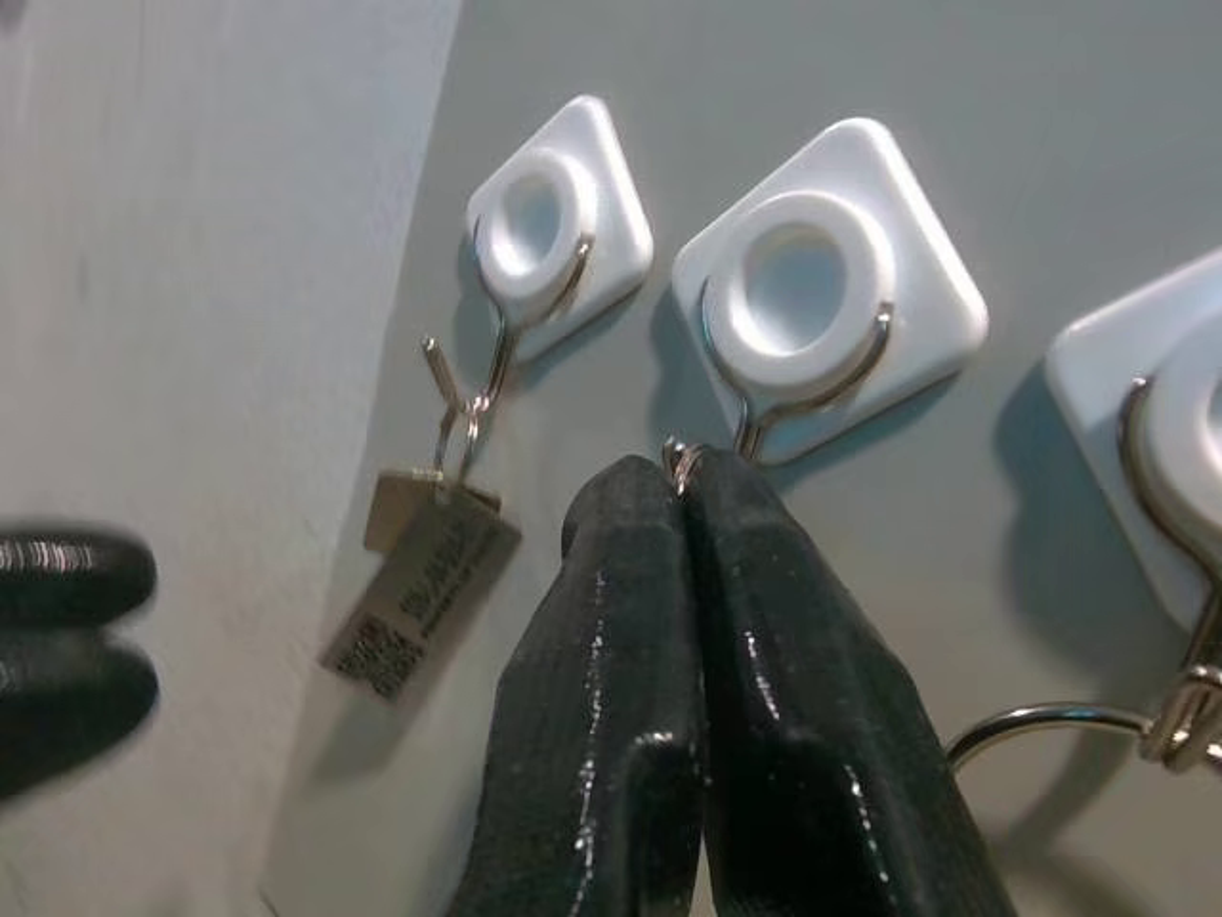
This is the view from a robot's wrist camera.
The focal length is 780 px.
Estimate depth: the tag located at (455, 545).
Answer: Around 16.2 cm.
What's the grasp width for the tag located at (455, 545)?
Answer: I'd put it at 2.0 cm.
